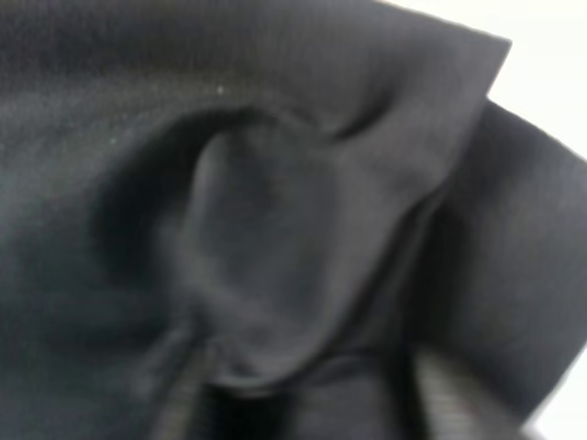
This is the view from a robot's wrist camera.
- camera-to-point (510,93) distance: 126 millimeters
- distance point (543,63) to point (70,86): 110 millimeters
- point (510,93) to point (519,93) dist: 2 millimeters
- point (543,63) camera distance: 125 millimeters
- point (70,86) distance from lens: 136 millimeters
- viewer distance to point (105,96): 136 millimeters
